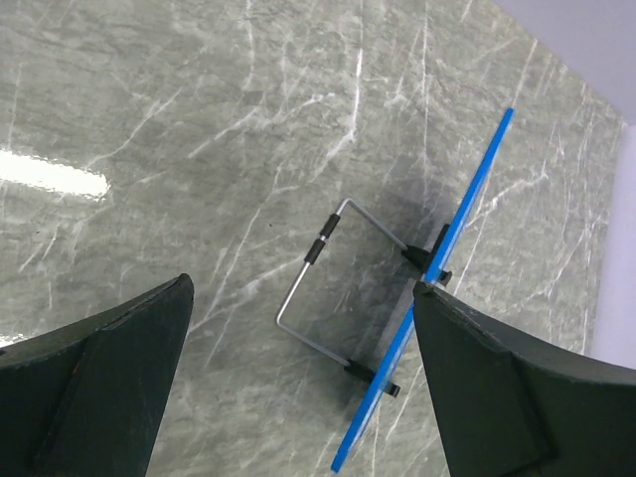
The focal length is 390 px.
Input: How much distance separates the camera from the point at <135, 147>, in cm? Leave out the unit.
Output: 30.9
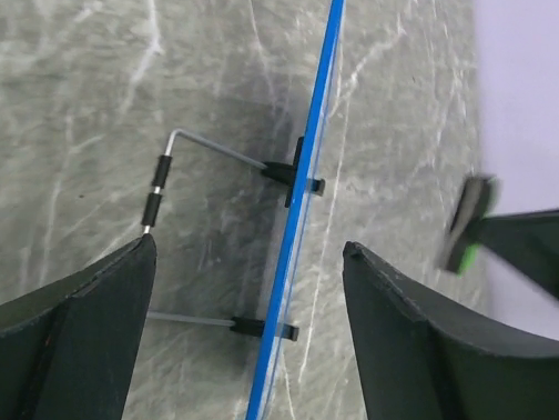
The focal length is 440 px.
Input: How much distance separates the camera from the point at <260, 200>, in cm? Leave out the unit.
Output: 42.4
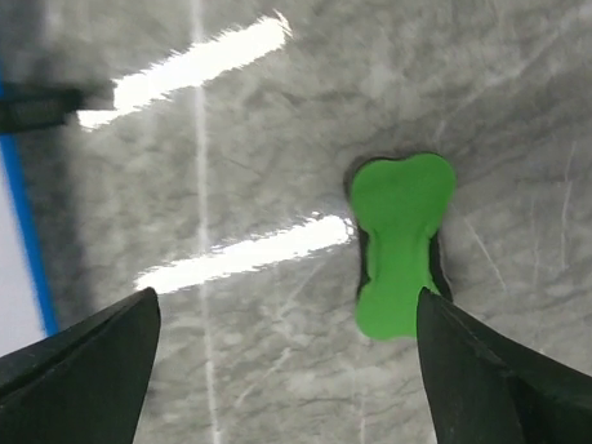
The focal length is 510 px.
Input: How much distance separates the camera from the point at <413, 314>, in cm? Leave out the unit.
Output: 19.1
